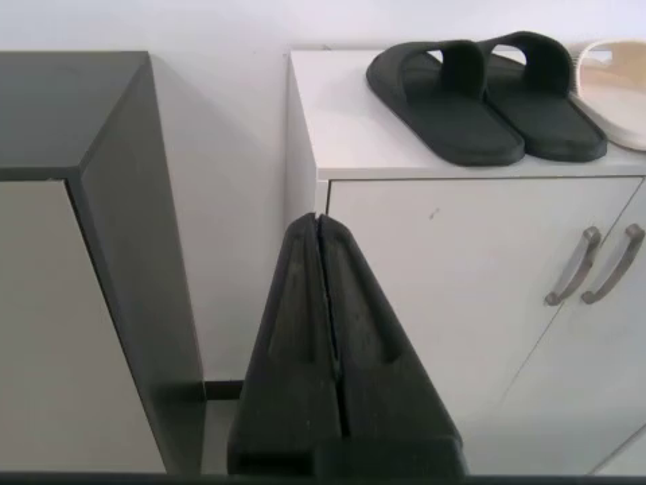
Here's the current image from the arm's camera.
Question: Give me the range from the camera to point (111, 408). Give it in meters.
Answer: It's 0.501 m away.

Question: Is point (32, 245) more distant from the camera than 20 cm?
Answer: Yes.

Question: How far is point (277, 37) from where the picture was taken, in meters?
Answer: Somewhere near 0.552 m.

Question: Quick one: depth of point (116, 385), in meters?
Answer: It's about 0.469 m away.

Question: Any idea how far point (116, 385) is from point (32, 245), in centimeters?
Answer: Just about 21.0 cm.

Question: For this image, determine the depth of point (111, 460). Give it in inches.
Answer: I'd say 23.3 in.

